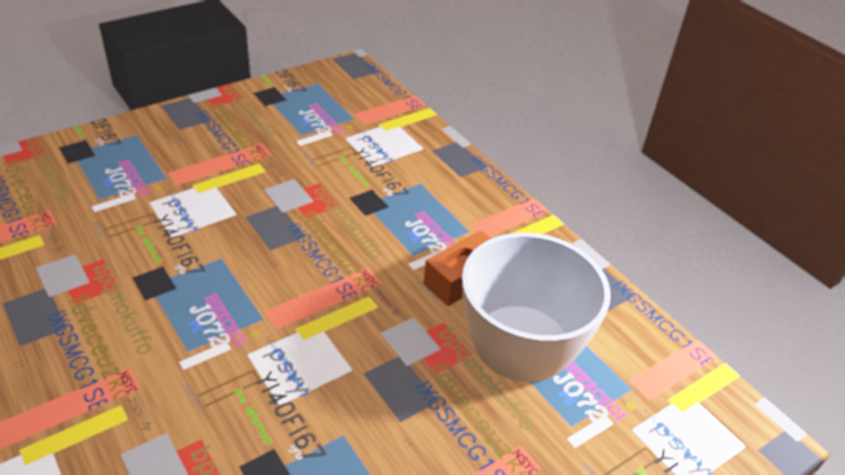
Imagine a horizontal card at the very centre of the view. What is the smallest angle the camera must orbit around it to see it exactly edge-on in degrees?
43 degrees
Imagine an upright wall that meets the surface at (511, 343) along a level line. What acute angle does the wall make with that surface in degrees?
7 degrees
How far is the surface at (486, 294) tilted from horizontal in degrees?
74 degrees
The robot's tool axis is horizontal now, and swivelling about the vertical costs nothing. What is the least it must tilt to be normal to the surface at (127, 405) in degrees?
90 degrees
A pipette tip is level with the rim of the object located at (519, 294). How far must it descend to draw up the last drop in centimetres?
8.0 cm
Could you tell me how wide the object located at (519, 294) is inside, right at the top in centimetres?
12.4 cm
